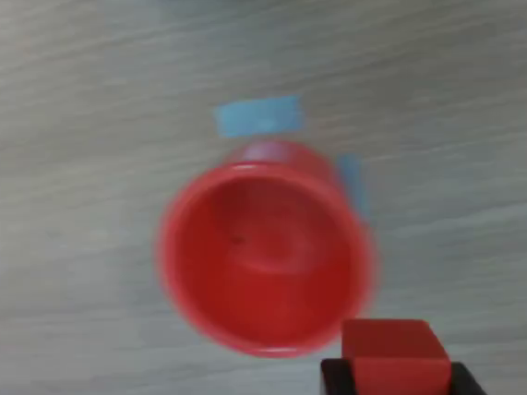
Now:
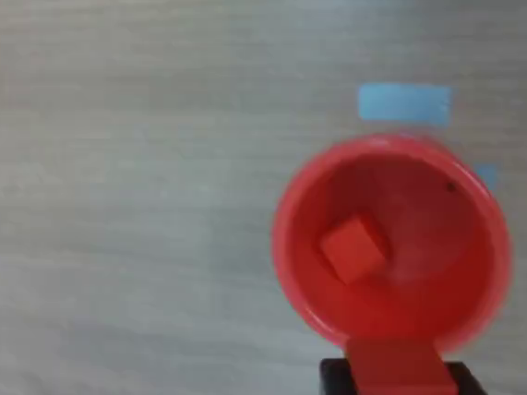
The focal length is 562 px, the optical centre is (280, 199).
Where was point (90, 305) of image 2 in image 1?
[22, 370]
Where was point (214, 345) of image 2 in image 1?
[151, 374]
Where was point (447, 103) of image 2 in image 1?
[296, 109]
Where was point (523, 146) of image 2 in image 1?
[370, 131]
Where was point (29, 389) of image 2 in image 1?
out of view
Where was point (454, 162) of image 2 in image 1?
[298, 174]
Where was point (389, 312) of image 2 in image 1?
[288, 309]
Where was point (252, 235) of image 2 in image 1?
[157, 266]
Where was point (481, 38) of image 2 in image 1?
[308, 46]
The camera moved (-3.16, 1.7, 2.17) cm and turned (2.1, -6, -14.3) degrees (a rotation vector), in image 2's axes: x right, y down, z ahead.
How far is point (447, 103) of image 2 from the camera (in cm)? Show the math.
In image 1: (296, 109)
Lens distortion: small
With the camera's turn undone = (296, 109) rotated by (-2.1, 6, 14.3) degrees = (374, 143)
Disparity in x = 374 − 447 = -73 px
Pixels from centre = 374 − 280 = 94 px
Depth = (focal length × move right − pixels from centre × move ahead) ÷ disparity = (562 × (-3.16) − 94 × 2.17) ÷ (-73) = (-1775.92 − 203.98) ÷ (-73) = -1979.9 ÷ (-73) = 27.1 cm
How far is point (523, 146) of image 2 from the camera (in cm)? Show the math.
In image 1: (370, 131)
Lens distortion: small
With the camera's turn undone = (370, 131) rotated by (-2.1, 6, 14.3) degrees = (443, 182)
Disparity in x = 443 − 523 = -80 px
Pixels from centre = 443 − 280 = 163 px
Depth = (focal length × move right − pixels from centre × move ahead) ÷ disparity = (562 × (-3.16) − 163 × 2.17) ÷ (-80) = (-1775.92 − 353.71) ÷ (-80) = -2129.63 ÷ (-80) = 26.6 cm
